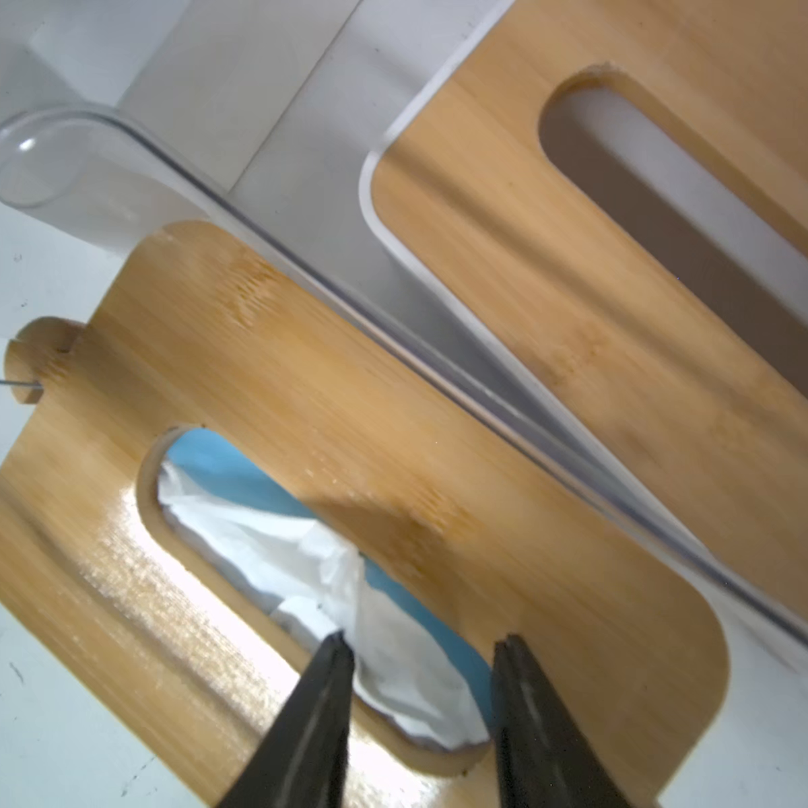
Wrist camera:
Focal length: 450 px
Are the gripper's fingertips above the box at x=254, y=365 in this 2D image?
no
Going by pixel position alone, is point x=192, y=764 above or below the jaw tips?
below
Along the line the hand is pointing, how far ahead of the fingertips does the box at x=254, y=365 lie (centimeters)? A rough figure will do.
approximately 4 centimeters
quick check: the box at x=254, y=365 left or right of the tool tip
left
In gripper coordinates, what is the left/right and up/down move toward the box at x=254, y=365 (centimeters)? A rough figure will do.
left by 4 centimeters, up by 5 centimeters
